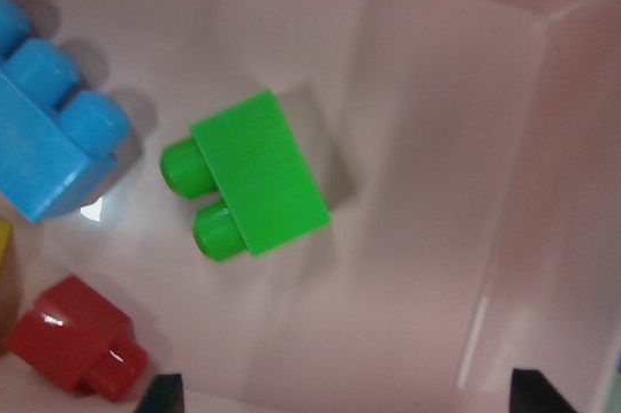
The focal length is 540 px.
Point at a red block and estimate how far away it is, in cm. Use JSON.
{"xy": [73, 336], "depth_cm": 23.8}
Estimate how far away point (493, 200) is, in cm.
26.1
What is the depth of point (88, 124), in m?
0.227
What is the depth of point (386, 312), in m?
0.265
